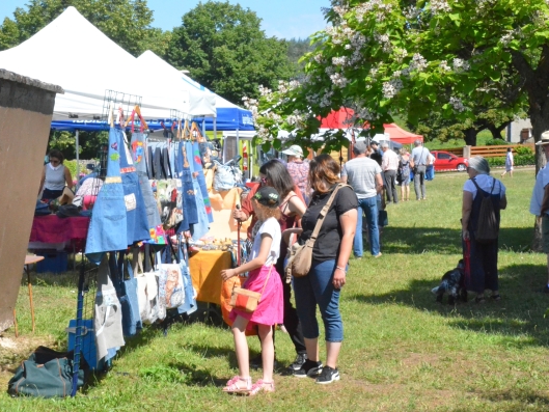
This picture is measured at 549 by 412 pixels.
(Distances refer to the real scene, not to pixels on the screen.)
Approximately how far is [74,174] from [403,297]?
25757mm

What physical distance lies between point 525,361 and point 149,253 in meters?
3.41

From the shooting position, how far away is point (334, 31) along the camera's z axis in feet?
41.6

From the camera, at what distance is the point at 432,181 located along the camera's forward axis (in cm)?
3814

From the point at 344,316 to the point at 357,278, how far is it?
2.48 m

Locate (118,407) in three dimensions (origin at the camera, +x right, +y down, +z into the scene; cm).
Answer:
(-109, 141, 580)

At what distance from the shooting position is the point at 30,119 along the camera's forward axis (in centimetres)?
667

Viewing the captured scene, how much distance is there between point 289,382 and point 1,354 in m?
2.60

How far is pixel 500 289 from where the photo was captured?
33.5ft

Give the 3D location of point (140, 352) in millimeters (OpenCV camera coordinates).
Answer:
(-1186, 1297, 7326)

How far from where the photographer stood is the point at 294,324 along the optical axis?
7003 mm

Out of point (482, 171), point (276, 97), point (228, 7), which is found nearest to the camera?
point (482, 171)

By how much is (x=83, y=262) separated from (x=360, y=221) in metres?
7.39

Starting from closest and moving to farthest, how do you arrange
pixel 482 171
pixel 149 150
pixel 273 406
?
pixel 273 406, pixel 149 150, pixel 482 171

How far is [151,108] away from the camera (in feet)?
31.5

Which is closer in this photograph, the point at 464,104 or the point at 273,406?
the point at 273,406

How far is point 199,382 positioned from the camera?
6.53m

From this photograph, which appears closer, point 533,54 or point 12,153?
point 12,153

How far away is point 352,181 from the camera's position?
1248 centimetres

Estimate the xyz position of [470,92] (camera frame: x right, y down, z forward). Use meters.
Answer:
(2.77, -1.60, 11.64)

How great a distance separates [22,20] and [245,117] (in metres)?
46.7

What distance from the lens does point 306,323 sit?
645 centimetres

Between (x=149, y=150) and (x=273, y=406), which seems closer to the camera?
(x=273, y=406)
